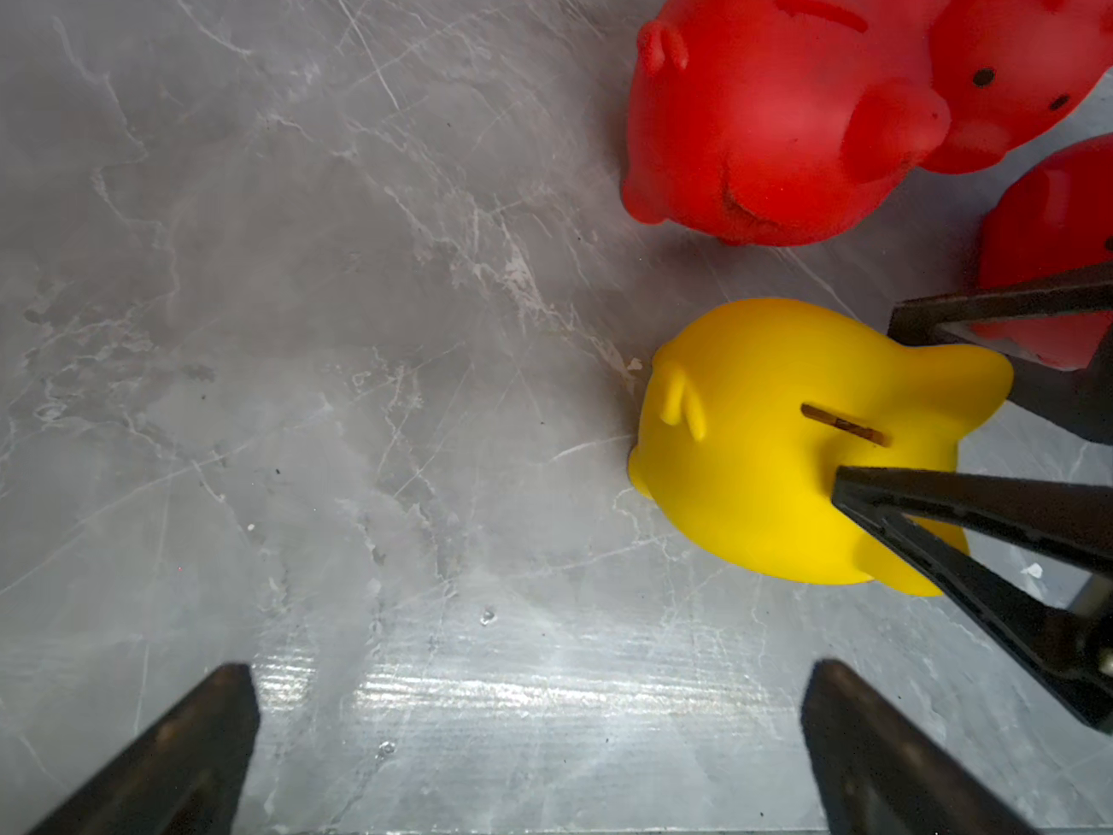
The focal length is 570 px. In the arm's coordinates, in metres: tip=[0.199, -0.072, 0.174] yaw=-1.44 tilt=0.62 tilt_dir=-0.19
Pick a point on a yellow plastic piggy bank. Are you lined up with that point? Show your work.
Yellow plastic piggy bank: pixel (783, 393)
Going straight down, the gripper lands at: (455, 536)
Gap right in the image ≈ 0.099 m
Gap up in the image ≈ 0.053 m
Image right, in the arm's axes = (cos(yaw), sin(yaw)) = (cos(-1.44), sin(-1.44)) = (0.130, -0.991)
Image up, in the arm's axes = (-sin(yaw), cos(yaw)) = (0.991, 0.130)
Move = gap right × image right + gap up × image up = 0.099 × (0.130, -0.991) + 0.053 × (0.991, 0.130) = (0.065, -0.091) m
Target = tip + move = (0.199, -0.072) + (0.065, -0.091) = (0.264, -0.163) m
Distance to move = √(0.065² + (-0.091)²) = 0.112 m
Lined up (within 0.02 m)? 0.112 ≥ 0.02, so no
